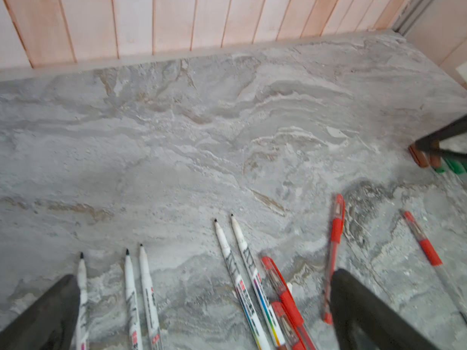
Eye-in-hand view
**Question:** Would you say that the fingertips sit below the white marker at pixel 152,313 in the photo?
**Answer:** no

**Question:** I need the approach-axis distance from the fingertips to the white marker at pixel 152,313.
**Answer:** about 7.9 centimetres

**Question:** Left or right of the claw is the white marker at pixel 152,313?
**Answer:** left

